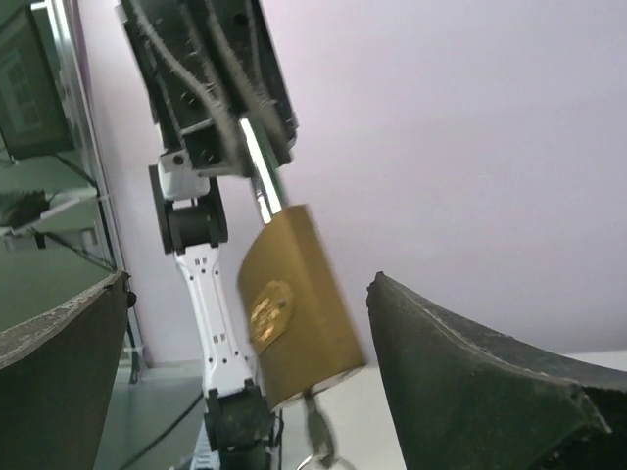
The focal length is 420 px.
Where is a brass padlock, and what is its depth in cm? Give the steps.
Location: (304, 340)
Edge pixels: (261, 232), (320, 390)
Size in pixels = √((320 − 261)² + (390 − 232)²) = 169 px
Actual size ≈ 4.8 cm
Distance from the camera = focal length × actual size ÷ size in pixels = 420 × 4.8 ÷ 169 = 11.9 cm
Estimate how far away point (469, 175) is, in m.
0.751
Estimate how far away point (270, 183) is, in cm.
13.9
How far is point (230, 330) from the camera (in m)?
0.550
